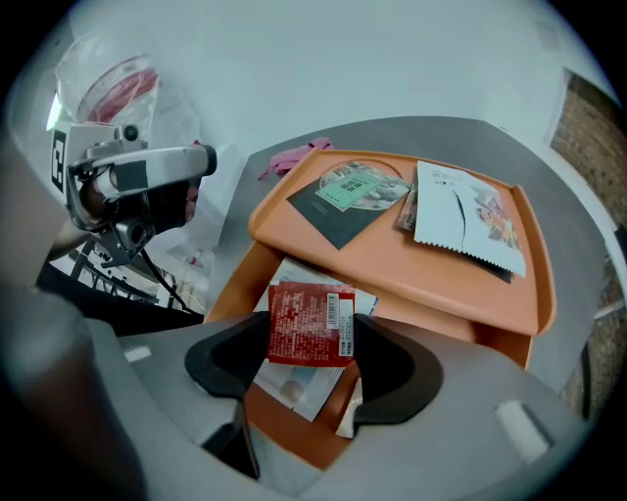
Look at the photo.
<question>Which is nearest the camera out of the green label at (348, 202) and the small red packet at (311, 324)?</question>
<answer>The small red packet</answer>
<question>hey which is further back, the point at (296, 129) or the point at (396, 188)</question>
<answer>The point at (296, 129)</answer>
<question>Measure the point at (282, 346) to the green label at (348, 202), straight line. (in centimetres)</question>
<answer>11.2 cm</answer>
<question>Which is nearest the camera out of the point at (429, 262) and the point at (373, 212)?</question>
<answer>The point at (429, 262)</answer>
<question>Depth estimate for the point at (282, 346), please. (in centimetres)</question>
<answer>8.3 cm</answer>
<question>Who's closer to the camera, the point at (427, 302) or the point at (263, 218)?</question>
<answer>The point at (427, 302)</answer>
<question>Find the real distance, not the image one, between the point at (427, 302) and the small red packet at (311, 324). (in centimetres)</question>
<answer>7.0 cm</answer>
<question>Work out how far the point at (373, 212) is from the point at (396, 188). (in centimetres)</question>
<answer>3.4 cm</answer>
